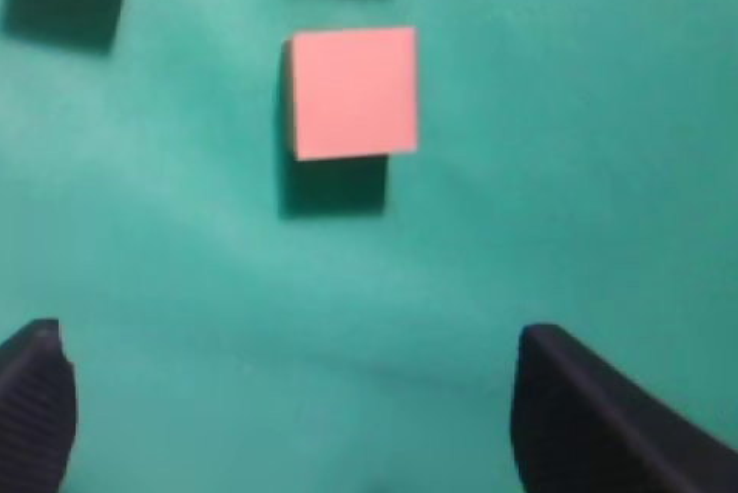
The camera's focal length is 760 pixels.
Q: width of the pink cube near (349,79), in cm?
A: Around 3.2 centimetres, I'd say.
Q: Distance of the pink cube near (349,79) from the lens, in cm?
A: Its depth is about 18.6 centimetres.
